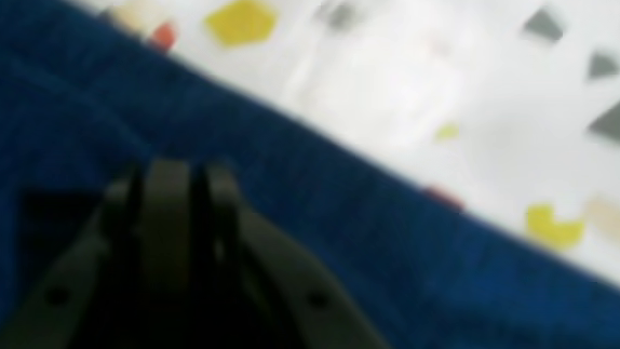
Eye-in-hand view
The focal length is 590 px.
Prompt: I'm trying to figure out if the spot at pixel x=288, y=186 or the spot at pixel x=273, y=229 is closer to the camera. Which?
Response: The spot at pixel x=273, y=229.

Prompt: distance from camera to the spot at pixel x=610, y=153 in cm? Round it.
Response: 14 centimeters.

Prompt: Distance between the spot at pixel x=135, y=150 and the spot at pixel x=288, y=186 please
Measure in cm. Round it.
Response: 3 centimeters.

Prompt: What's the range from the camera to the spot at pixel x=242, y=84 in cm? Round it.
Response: 13 centimeters.

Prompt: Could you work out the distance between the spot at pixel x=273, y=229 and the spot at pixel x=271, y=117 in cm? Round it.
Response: 4 centimeters.

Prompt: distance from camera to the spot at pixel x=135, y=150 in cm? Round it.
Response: 12 centimeters.

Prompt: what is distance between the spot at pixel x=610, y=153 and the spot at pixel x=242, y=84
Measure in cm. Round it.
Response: 8 centimeters.

